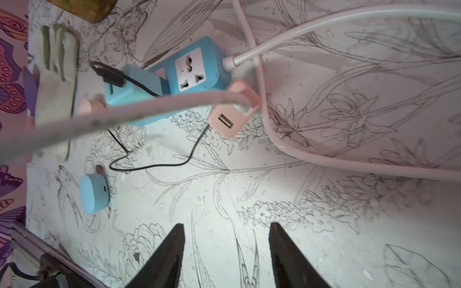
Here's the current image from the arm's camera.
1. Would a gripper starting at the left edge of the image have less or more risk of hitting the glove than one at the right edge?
more
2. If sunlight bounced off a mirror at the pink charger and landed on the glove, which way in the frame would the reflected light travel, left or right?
left
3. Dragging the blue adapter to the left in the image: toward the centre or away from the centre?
away from the centre
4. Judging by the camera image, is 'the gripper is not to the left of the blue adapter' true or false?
true
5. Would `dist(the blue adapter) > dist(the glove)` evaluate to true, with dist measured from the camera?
no
